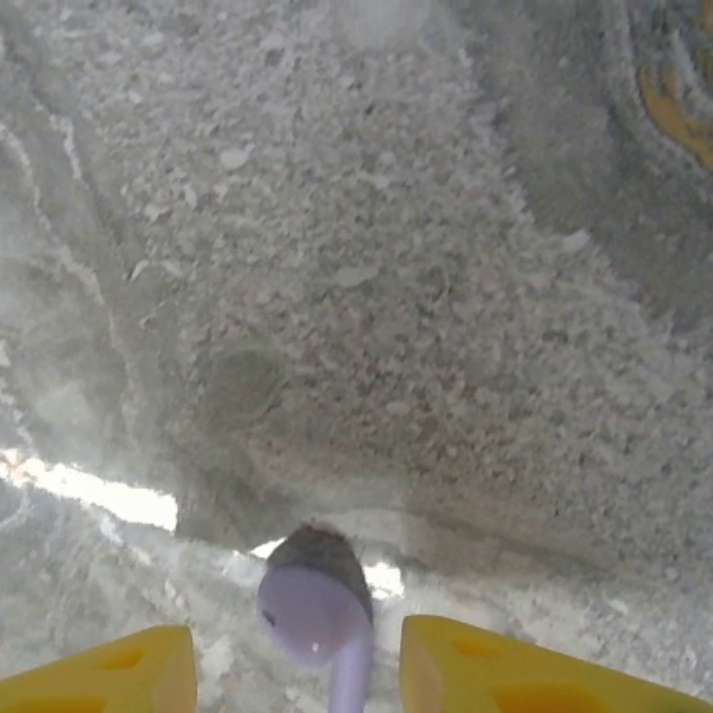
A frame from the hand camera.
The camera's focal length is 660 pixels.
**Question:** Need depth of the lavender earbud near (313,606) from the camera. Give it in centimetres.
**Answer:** 10.1 cm.

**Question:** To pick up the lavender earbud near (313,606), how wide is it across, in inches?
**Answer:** 0.6 in.

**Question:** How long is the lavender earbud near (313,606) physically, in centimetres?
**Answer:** 2.7 cm.

